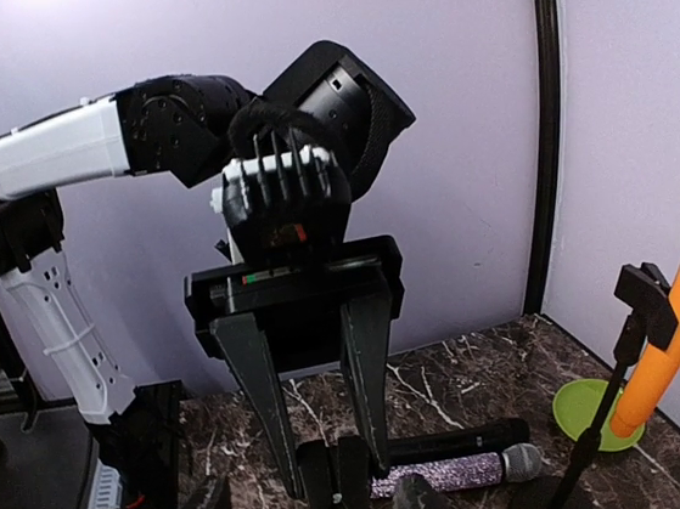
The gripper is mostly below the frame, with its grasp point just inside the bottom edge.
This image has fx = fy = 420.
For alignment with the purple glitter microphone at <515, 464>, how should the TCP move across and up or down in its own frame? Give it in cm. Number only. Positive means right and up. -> [24.0, -28.8]
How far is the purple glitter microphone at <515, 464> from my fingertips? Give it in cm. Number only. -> 43.8
